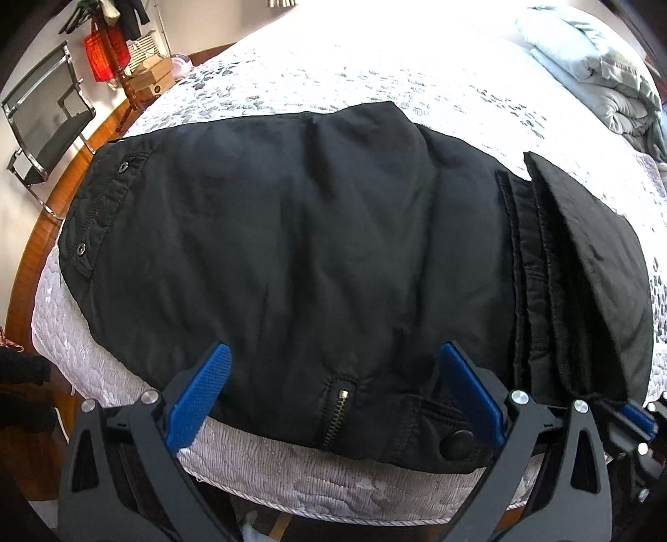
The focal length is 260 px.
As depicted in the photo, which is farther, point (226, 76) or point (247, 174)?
point (226, 76)

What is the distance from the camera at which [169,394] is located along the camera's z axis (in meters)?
0.066

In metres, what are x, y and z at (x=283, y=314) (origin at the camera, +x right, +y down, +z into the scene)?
(-0.027, 0.021, 0.132)

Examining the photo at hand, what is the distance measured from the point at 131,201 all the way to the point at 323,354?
18.6 cm

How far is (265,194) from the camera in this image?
15.6cm

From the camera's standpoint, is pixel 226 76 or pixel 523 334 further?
pixel 226 76

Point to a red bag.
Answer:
[100,54]

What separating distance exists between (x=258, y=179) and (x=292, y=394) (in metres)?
0.134

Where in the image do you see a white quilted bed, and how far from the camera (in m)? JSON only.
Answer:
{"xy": [292, 471], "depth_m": 0.126}

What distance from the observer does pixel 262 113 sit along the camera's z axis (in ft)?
0.861

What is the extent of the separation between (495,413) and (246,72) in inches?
21.68

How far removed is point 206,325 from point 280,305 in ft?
0.151

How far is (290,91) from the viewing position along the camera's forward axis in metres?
0.293

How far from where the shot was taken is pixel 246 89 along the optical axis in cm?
30.6

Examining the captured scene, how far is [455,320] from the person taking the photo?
0.411 feet

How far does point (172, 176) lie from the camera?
0.513 ft

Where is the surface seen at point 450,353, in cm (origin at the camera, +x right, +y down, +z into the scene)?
(4.9, 3.4, 9.8)

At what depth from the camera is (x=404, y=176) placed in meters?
0.161

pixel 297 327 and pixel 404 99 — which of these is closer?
pixel 297 327

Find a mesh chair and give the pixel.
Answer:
[46,121]

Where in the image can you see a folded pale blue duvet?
(596, 71)
